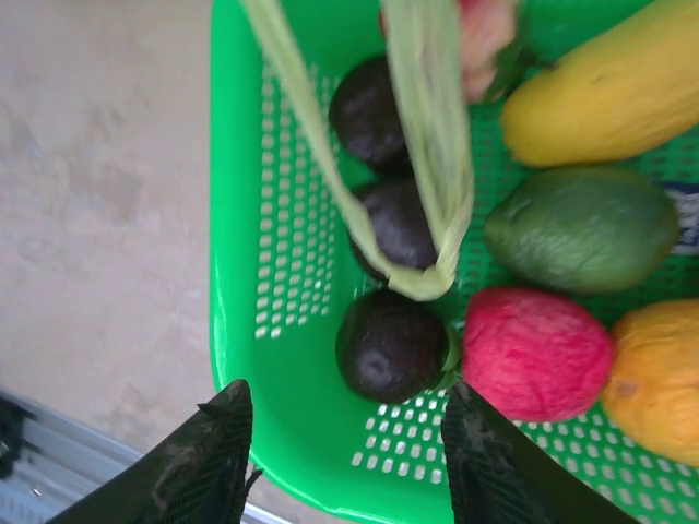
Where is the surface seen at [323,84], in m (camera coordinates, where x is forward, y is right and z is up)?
(0.216, -0.012, 0.088)

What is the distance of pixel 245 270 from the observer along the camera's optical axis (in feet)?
0.620

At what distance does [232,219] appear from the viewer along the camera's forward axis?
0.598 ft

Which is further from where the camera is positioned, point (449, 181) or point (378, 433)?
point (378, 433)

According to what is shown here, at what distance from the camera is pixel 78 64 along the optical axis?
0.309 meters

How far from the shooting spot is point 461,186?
156mm

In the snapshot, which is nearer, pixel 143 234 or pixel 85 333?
pixel 143 234

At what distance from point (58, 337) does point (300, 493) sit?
274 millimetres

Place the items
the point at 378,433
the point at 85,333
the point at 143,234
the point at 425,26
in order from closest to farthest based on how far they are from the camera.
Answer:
the point at 425,26 < the point at 378,433 < the point at 143,234 < the point at 85,333

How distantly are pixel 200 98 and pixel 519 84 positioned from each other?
7.81 inches

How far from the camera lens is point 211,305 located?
19.0cm

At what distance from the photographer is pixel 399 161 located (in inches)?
8.09

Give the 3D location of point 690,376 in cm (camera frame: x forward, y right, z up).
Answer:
(16.8, 13.5, -4.6)

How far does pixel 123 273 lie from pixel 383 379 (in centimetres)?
22.3

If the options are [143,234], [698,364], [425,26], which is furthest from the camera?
[143,234]

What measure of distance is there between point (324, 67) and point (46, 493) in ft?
1.419

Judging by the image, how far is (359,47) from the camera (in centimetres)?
22.0

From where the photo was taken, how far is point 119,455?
1.145 feet

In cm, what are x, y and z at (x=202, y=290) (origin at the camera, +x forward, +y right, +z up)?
(30.4, -10.2, -2.2)

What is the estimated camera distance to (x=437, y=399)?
234 mm

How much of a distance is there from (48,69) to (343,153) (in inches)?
9.90

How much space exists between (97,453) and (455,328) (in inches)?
12.44
